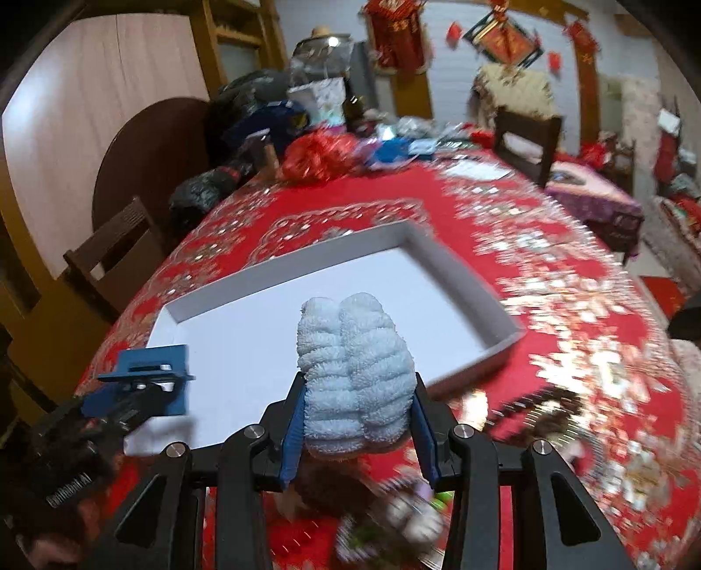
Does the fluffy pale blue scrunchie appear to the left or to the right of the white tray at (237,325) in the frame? right
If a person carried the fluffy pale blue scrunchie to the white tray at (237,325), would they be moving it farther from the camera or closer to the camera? farther
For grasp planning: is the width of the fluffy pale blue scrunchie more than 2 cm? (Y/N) Y
